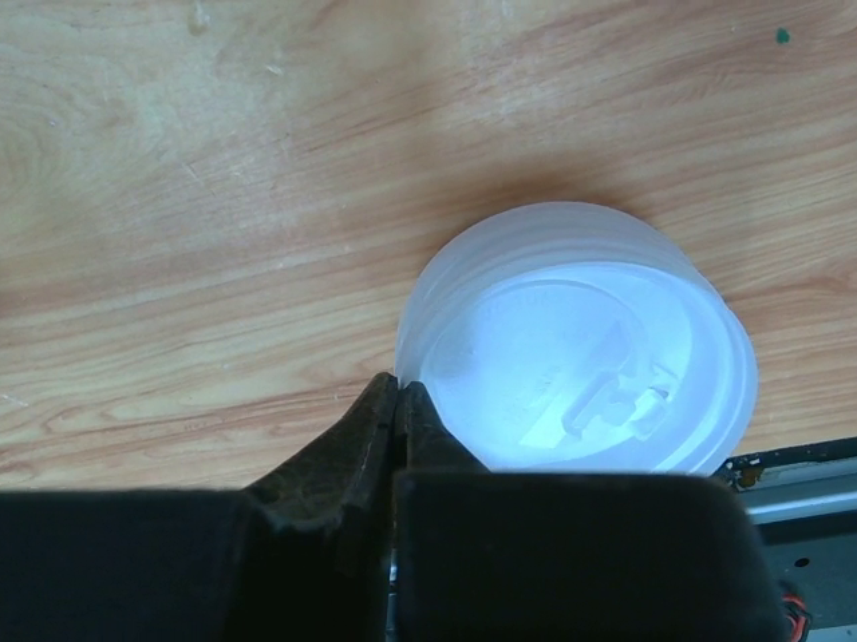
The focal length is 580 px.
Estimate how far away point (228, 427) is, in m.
0.212
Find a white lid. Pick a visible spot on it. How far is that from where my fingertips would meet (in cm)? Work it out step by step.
Where the fingertips would meet: pixel (398, 387), depth ~ 14.9 cm
White lid: pixel (575, 348), depth ~ 15.6 cm
Forward = object depth - fingertip depth = 15.6 - 14.9 = 0.7 cm
Right of the fingertips ~ 4.8 cm
Down from the fingertips ~ -1.0 cm
Total distance = sqrt(forward**2 + right**2 + down**2) = sqrt(0.7**2 + 4.8**2 + (-1.0)**2) = 5.0 cm
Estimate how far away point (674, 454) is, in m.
0.161
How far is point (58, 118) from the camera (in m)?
0.154
